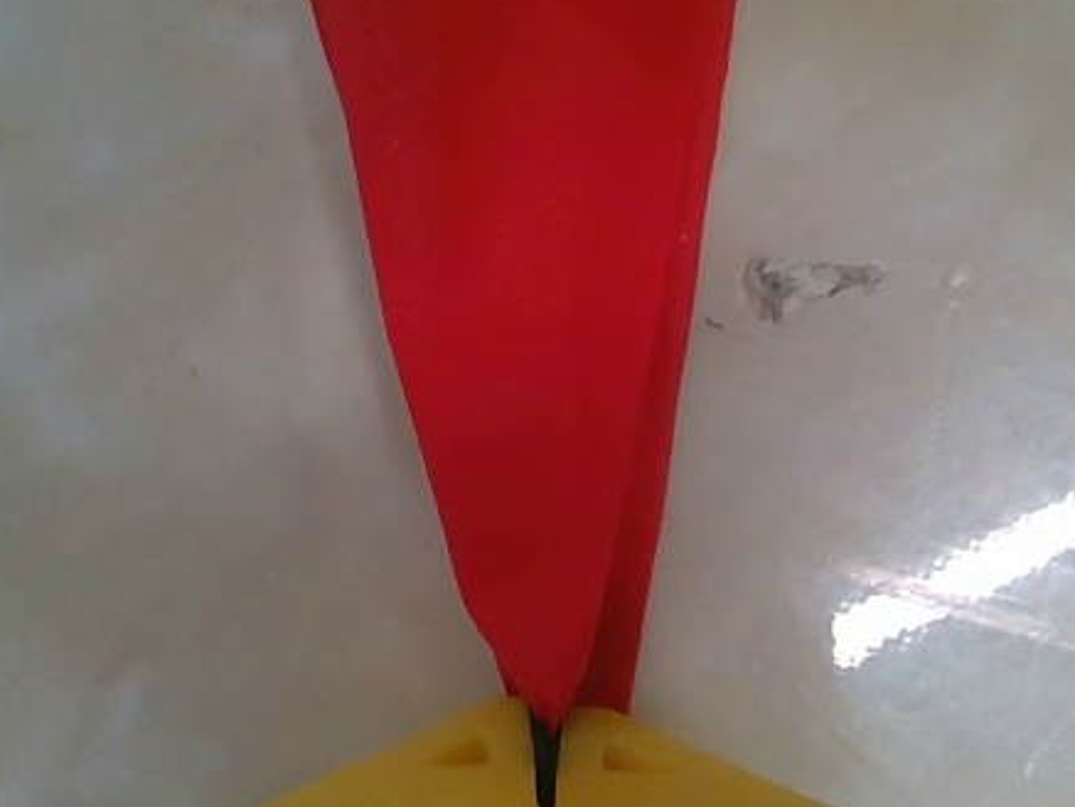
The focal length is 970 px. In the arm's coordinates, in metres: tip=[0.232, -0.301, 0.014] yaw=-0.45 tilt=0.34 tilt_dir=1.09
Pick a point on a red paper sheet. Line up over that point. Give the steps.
Red paper sheet: at (525, 15)
Where the gripper would land: (547, 744)
Offset right in the image: about -0.002 m
Offset up in the image: about 0.069 m
Image right, in the arm's axes = (cos(yaw), sin(yaw)) = (cos(-0.45), sin(-0.45)) = (0.900, -0.435)
Image up, in the arm's axes = (-sin(yaw), cos(yaw)) = (0.435, 0.900)
Move = offset right * image right + offset up * image up = -0.002 * (0.900, -0.435) + 0.069 * (0.435, 0.900) = (0.028, 0.063) m
Goal = tip + move = (0.232, -0.301) + (0.028, 0.063) = (0.260, -0.238) m
Distance to move = sqrt(0.028^2 + 0.063^2) = 0.069 m
Lined up before moving (within 0.02 m)? 0.069 >= 0.02, so no
